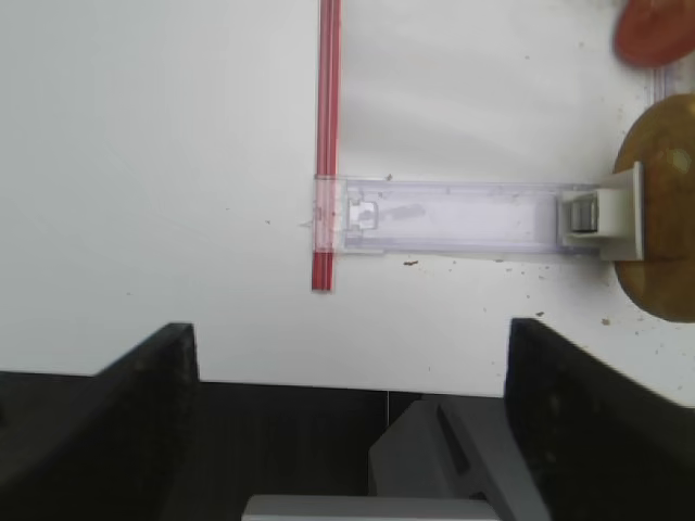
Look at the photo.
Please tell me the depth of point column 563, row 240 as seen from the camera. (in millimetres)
Roughly 260 mm
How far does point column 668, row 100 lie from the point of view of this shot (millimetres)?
Roughly 213 mm
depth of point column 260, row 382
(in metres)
Roughly 0.269 m
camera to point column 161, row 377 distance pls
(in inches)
Roughly 3.9 in
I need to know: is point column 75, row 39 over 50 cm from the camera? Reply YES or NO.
NO
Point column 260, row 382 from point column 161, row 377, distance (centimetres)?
Roughly 17.7 cm
